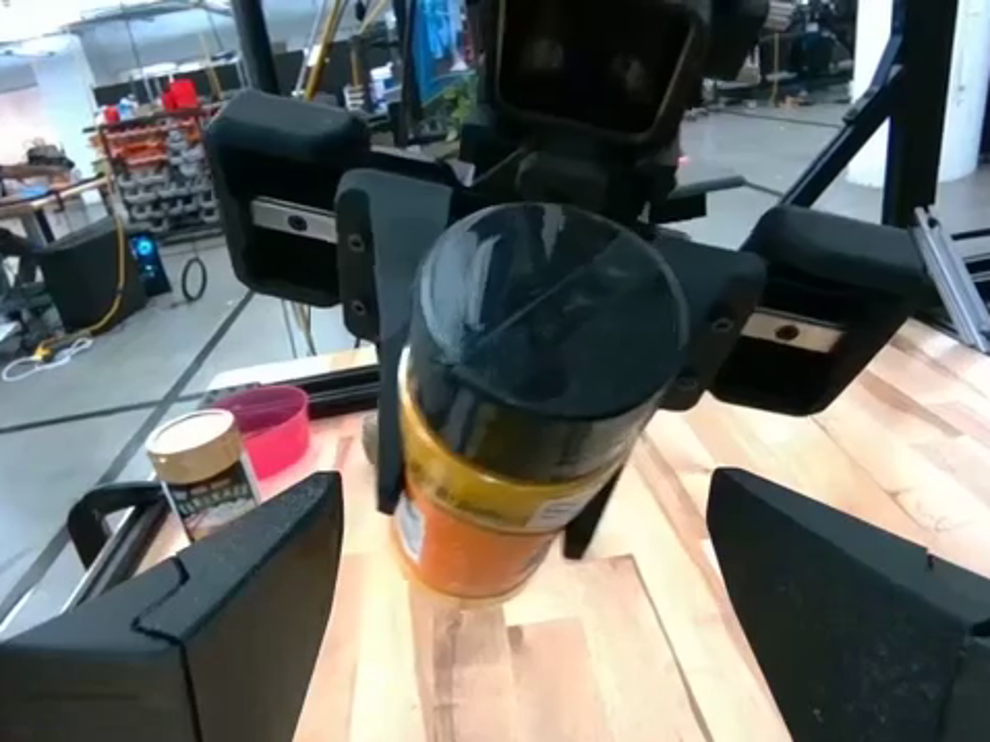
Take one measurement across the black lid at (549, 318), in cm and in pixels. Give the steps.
Actual size ≈ 4.6 cm
Edge pixels: (533, 480), (561, 206)
Size in pixels = √((561 - 533)² + (480 - 206)²) = 275 px
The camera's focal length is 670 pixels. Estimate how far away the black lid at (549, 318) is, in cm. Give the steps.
Depth = focal length × actual size / size in pixels = 670 × 4.6 / 275 = 11.2 cm
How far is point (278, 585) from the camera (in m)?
0.080
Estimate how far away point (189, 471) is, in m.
0.434
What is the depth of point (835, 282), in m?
0.172
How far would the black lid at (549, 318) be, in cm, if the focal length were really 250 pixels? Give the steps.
Depth = focal length × actual size / size in pixels = 250 × 4.6 / 275 = 4.2 cm
